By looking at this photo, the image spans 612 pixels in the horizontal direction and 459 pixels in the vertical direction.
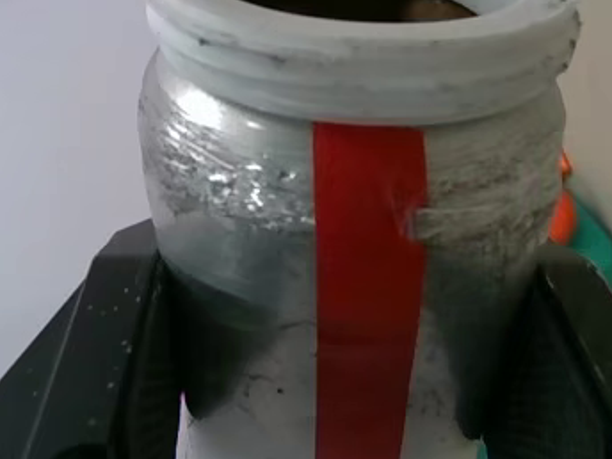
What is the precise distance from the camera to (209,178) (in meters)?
0.063

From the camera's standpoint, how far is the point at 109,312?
69mm

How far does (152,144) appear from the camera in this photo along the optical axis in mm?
69

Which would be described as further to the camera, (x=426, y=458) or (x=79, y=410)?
(x=426, y=458)

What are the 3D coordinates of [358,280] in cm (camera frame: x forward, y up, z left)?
(6.2, -0.4, -0.5)

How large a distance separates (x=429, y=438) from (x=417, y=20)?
46 mm

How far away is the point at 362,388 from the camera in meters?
0.070

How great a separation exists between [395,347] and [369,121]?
0.023 meters

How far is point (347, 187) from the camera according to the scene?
0.193 feet

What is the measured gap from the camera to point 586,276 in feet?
0.250

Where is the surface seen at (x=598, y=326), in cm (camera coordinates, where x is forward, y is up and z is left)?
(6.9, -0.9, -2.8)

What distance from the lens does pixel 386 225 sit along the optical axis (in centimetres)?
6.0

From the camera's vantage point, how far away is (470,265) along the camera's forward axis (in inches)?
2.54

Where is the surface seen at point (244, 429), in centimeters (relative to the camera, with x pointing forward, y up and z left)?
(7.8, -2.2, 0.7)

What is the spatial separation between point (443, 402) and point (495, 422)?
0.013m

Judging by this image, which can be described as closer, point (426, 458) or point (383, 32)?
point (383, 32)

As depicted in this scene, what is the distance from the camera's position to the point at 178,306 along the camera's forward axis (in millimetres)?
75

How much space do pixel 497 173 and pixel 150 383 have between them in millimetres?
38

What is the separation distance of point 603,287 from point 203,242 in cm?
4.2

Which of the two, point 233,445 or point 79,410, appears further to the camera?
point 233,445

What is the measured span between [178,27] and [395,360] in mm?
37
